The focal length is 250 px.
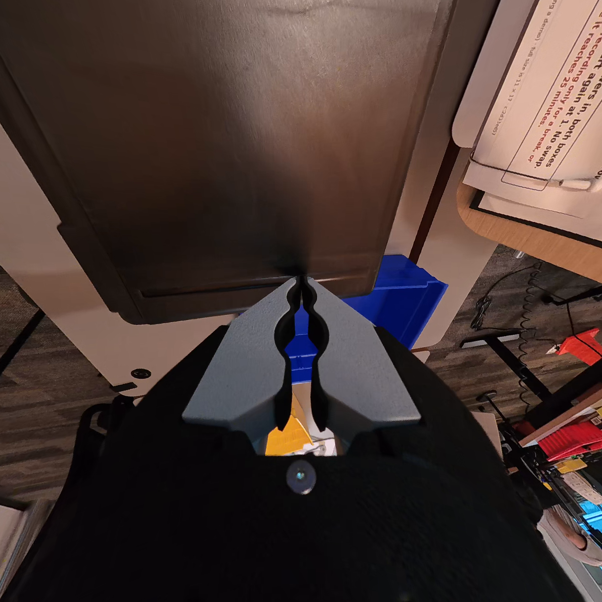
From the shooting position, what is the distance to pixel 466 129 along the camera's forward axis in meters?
0.32

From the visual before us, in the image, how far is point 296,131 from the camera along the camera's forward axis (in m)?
0.10

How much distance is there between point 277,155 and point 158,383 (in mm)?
97

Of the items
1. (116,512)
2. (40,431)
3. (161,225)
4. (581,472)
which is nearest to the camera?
(116,512)

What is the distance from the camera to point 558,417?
4.492 ft

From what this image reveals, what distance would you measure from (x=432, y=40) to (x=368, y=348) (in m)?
0.12

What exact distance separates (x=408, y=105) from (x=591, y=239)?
235 millimetres

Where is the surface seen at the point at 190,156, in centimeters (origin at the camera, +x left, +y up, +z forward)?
(4.4, 5.7, 10.0)

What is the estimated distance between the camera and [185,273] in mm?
134

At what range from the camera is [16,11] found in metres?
0.07

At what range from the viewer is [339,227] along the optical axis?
135 mm

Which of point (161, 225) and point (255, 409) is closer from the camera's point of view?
point (255, 409)

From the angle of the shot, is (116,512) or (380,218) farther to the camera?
(380,218)

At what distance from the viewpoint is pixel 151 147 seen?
0.10 m

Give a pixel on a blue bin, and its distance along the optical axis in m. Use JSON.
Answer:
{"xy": [400, 303], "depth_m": 0.443}

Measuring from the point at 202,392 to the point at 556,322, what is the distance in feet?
10.20

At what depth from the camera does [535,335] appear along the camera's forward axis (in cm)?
228.9

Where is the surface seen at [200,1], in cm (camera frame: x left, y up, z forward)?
(3.0, 9.0, 7.5)
